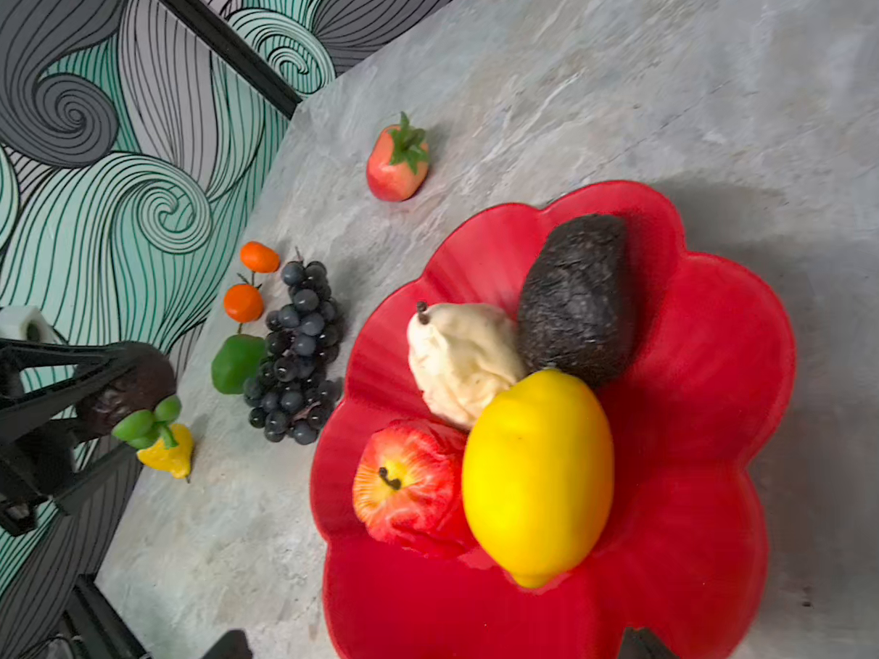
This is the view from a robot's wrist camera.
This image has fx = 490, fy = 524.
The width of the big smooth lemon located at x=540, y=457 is 7.0 centimeters.
